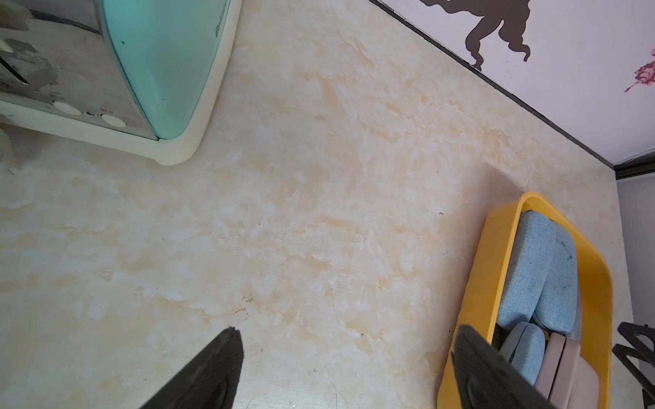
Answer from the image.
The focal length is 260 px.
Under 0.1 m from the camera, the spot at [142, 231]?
nope
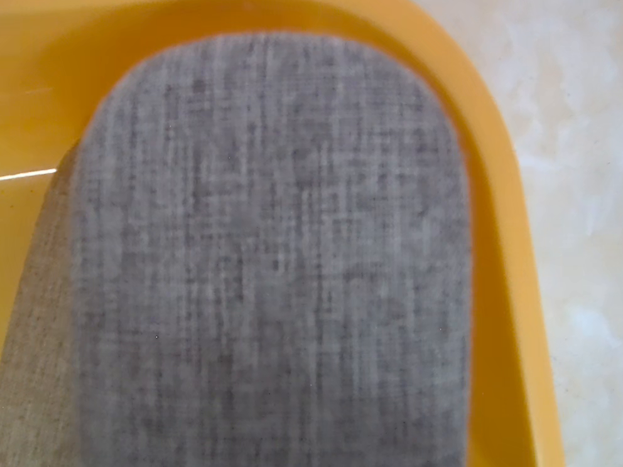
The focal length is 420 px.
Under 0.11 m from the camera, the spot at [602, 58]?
nope
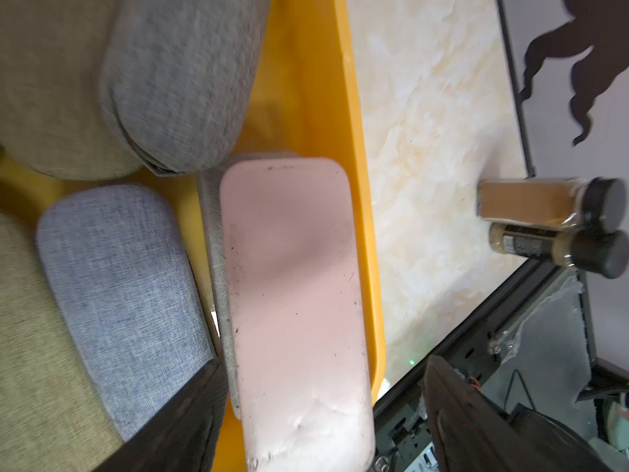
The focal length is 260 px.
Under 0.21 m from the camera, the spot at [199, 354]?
yep
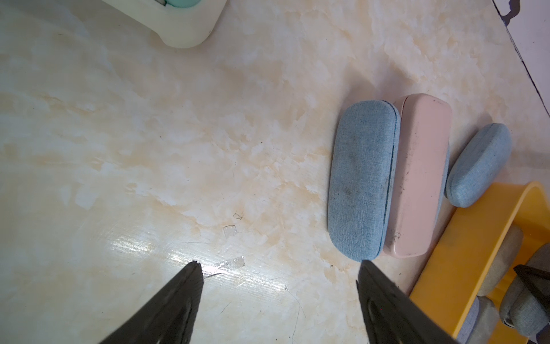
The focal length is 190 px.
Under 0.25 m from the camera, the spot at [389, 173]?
yep
